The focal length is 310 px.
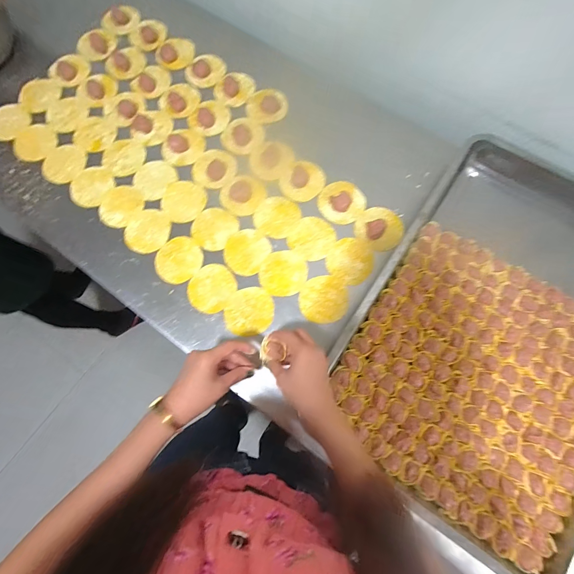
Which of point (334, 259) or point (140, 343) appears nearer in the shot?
point (334, 259)

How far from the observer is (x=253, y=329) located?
516mm

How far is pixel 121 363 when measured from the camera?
4.207ft

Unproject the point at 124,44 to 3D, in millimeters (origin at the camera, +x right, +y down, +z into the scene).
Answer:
(-349, -520, 661)

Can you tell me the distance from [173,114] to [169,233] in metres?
0.256

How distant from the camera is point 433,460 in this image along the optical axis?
0.431 meters

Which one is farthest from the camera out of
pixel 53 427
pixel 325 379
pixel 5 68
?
pixel 53 427

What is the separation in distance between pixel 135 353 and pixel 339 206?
111.2cm

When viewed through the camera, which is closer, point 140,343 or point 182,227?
point 182,227

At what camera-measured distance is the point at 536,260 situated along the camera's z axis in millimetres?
599

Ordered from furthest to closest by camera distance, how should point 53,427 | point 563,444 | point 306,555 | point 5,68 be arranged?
point 53,427, point 5,68, point 563,444, point 306,555

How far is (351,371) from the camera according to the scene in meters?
0.464

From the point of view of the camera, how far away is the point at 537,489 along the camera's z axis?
1.373 feet

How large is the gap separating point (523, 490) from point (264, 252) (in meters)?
0.511

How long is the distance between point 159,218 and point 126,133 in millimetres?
201

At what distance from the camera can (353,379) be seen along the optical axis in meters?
0.465

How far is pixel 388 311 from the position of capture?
0.487m

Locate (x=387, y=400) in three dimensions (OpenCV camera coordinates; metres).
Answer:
(0.148, 0.167, 0.452)

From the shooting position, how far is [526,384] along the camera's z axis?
455mm

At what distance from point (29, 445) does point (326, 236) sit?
1.428 meters

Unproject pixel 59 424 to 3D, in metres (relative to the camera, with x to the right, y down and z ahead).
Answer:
(-0.901, 0.544, 1.223)

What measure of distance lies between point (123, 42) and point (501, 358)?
943mm

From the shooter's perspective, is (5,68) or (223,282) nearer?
(223,282)
